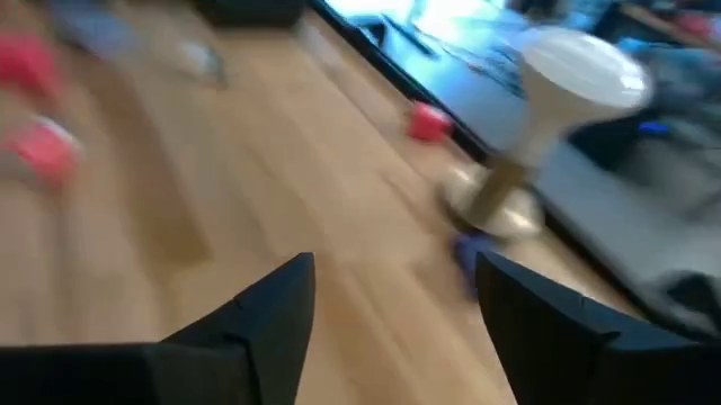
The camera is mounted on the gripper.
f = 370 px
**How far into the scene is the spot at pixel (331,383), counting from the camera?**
22.2 cm

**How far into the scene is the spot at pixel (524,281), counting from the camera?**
8.3 cm

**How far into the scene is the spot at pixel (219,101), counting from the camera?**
38.9 cm

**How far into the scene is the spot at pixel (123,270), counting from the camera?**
23.4 cm

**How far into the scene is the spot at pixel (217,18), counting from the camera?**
48.5 cm

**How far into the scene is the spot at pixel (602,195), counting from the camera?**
218.1 cm

